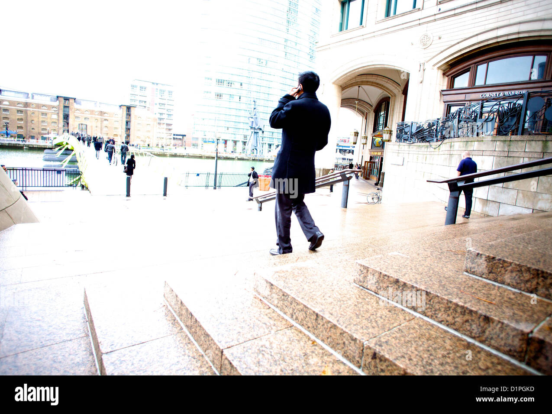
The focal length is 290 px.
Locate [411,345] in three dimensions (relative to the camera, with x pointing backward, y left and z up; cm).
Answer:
(-164, -77, -79)

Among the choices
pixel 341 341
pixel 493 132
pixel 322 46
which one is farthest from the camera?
pixel 322 46

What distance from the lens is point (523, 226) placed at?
3.84 meters

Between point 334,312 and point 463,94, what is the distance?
17058 mm

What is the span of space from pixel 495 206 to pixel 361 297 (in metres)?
7.76

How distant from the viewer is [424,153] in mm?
12282

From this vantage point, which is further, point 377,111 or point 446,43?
point 377,111

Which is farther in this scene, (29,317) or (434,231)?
(434,231)

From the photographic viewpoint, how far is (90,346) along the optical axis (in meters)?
2.26

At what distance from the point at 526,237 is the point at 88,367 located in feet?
12.9

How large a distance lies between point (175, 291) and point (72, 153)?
3928cm

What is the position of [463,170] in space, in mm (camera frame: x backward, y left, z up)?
(-7607, -4902, 947)

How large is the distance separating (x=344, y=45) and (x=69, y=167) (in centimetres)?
2443

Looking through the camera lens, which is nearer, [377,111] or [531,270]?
[531,270]

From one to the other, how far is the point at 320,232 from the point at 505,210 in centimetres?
669

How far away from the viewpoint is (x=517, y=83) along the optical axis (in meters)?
12.8

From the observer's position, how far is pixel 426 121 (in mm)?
13889

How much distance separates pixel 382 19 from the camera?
18207 millimetres

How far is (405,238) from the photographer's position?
4.43m

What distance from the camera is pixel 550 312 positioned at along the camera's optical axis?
65.6 inches

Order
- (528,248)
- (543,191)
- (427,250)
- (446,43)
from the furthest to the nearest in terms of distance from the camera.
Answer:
(446,43) > (543,191) > (427,250) > (528,248)

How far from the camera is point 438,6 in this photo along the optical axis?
15733mm
